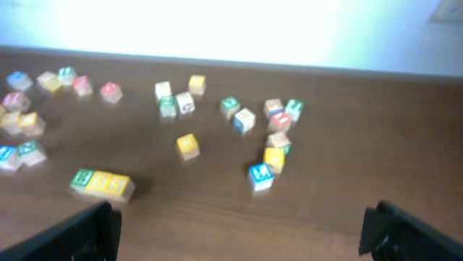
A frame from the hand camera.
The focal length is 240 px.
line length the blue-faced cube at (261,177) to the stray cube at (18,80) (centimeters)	60.8
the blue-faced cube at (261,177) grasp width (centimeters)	3.6
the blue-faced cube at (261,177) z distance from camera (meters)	0.372
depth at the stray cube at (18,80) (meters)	0.549
